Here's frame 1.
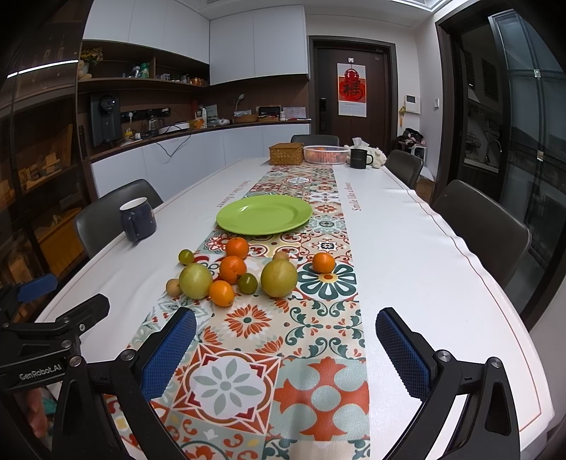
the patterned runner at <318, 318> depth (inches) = 10
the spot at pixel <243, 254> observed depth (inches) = 14
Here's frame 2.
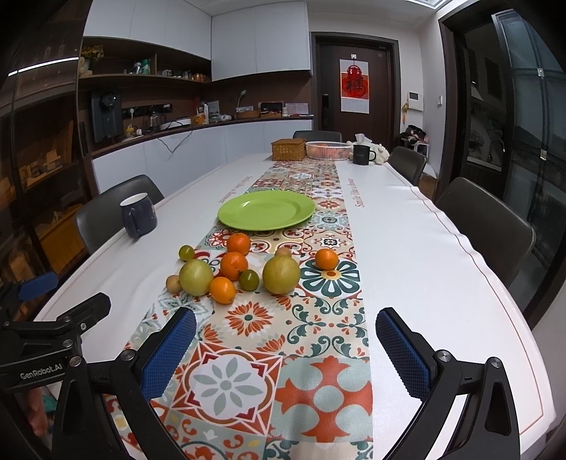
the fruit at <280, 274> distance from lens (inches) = 10
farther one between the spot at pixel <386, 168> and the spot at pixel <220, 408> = spot at pixel <386, 168>
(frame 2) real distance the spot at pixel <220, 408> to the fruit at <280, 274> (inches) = 7
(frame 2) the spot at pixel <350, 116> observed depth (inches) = 83
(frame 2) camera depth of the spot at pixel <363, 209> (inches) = 20
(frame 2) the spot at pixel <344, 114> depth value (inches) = 82
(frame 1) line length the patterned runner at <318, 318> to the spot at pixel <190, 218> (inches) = 17
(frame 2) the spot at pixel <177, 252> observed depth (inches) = 15
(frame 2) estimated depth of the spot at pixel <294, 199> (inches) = 21
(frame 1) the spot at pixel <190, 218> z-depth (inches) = 21
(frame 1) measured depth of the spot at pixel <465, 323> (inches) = 8
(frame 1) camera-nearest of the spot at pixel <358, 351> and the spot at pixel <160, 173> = spot at pixel <358, 351>
